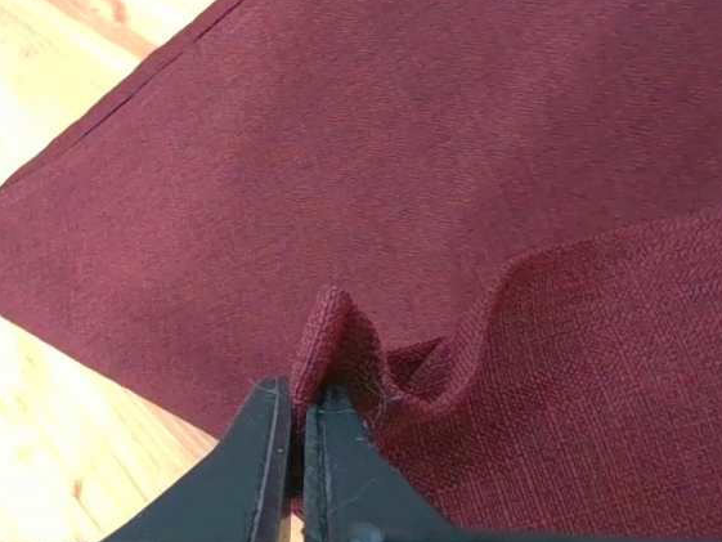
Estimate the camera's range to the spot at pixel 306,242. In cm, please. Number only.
27.9

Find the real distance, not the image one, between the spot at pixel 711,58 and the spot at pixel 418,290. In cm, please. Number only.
10.0

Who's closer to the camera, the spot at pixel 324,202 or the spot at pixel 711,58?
spot at pixel 711,58

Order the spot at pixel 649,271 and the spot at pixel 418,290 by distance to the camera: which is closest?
spot at pixel 649,271

